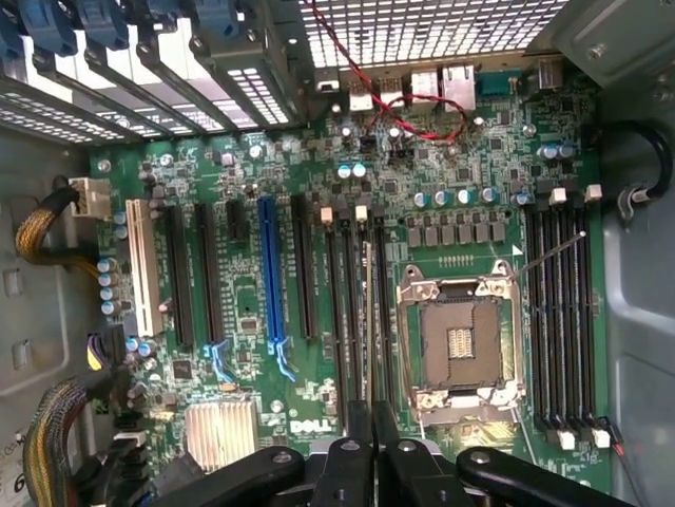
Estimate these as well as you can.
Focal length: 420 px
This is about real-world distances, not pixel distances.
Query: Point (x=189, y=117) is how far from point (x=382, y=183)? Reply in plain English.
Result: Just about 11.9 cm.
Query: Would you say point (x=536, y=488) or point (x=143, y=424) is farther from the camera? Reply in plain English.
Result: Farther: point (x=143, y=424)
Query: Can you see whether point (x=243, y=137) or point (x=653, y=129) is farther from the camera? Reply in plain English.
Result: Point (x=243, y=137) lies farther out.
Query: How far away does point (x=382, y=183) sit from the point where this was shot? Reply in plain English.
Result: 26.2 cm, roughly.
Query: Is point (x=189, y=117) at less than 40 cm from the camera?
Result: Yes
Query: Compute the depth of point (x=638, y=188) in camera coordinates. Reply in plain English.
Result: Somewhere near 22.4 cm.
